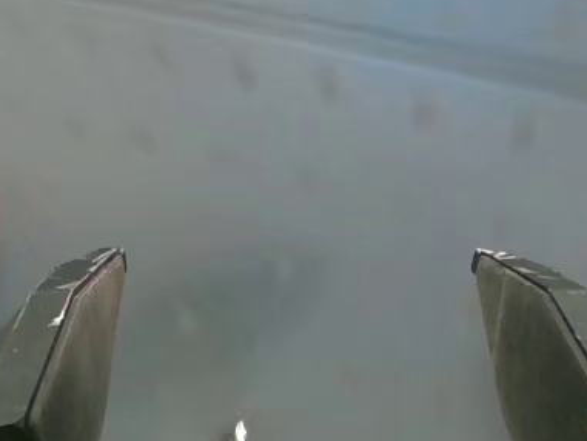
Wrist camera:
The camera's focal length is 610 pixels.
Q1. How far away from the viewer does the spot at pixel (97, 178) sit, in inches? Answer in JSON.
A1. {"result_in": 6.9}

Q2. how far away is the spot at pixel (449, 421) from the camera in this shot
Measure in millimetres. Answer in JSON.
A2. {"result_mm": 160}

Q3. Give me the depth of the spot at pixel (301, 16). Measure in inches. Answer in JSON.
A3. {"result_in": 6.2}

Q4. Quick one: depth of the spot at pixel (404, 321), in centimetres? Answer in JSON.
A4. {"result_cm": 16.0}

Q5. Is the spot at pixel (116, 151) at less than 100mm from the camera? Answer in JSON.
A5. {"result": false}

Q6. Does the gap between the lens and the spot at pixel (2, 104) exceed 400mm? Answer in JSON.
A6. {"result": false}

